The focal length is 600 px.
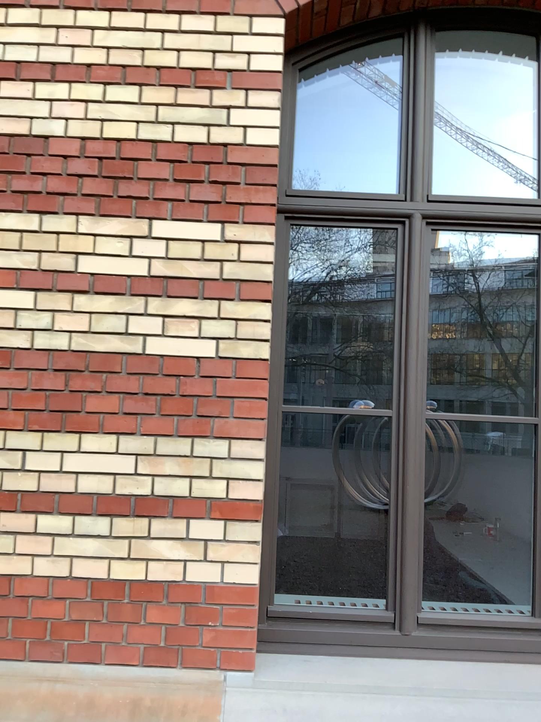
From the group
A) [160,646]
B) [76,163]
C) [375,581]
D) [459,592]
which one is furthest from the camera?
[459,592]

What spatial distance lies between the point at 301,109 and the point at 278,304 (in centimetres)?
146

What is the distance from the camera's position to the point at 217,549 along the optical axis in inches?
81.0

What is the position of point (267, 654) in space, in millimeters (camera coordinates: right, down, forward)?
(-6, 1069, 2129)

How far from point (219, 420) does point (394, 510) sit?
801 mm

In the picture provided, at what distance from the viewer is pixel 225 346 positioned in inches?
83.0

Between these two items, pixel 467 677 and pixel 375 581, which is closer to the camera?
pixel 467 677

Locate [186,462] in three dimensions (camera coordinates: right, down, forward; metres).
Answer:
(-0.29, 0.38, 2.08)

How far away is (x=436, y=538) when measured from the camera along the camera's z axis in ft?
13.4

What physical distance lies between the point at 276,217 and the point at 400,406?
886 mm

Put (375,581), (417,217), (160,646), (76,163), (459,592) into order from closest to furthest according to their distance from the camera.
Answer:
(160,646) < (76,163) < (417,217) < (375,581) < (459,592)

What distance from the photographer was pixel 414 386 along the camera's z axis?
2.33 metres

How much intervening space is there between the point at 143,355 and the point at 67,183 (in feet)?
2.25

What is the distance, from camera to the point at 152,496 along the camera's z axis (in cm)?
207

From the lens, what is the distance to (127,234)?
2.15 m

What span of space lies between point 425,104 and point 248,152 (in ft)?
2.74

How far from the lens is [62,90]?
7.23 ft

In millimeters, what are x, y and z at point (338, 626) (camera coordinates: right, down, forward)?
(259, 1026, 2256)

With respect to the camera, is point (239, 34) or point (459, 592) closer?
point (239, 34)

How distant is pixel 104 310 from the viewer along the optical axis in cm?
213

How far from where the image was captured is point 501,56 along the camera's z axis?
9.37 ft

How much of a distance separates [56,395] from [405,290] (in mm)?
1371

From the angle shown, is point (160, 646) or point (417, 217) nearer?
point (160, 646)
